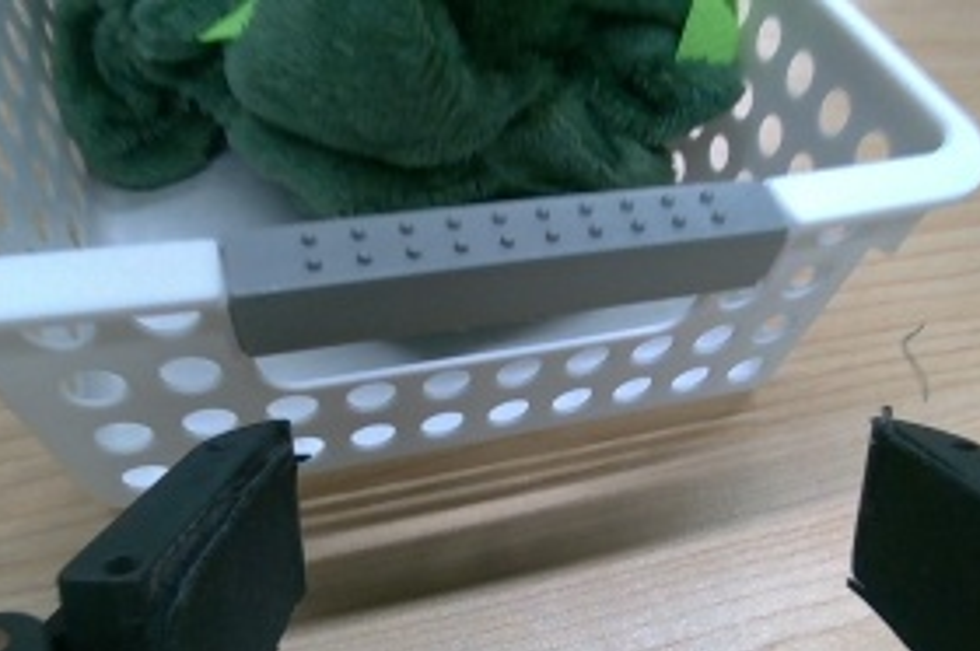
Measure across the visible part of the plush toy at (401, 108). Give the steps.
Actual size ≈ 15.9 cm
Edges: (61, 108), (729, 108)
Size in pixels = 729 - 61 = 668 px
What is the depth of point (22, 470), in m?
0.157
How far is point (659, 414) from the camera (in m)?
0.182
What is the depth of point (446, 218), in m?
0.102
